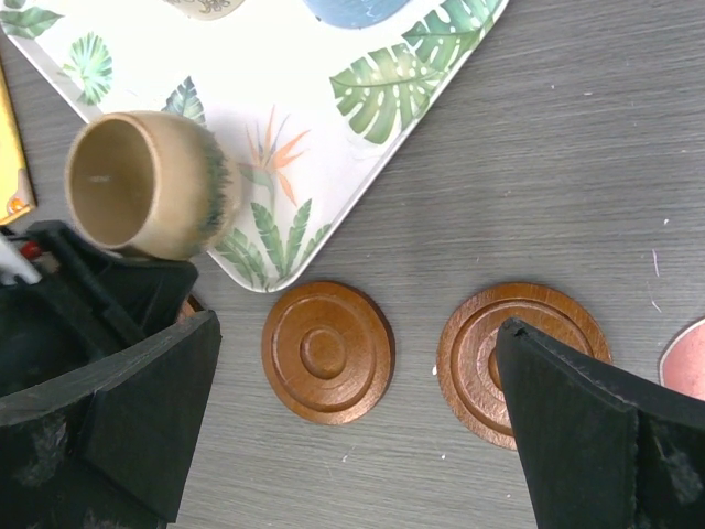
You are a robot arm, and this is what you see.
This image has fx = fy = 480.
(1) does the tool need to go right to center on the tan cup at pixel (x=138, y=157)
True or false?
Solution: False.
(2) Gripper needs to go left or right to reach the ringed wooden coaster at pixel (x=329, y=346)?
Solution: Left.
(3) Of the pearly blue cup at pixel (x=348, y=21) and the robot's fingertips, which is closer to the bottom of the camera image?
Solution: The robot's fingertips.
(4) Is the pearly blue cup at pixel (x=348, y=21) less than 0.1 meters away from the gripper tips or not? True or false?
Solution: False.
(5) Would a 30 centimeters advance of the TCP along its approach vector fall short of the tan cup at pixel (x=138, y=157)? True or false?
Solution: False.
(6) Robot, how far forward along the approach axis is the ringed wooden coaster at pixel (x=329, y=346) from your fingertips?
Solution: ~0.107 meters.
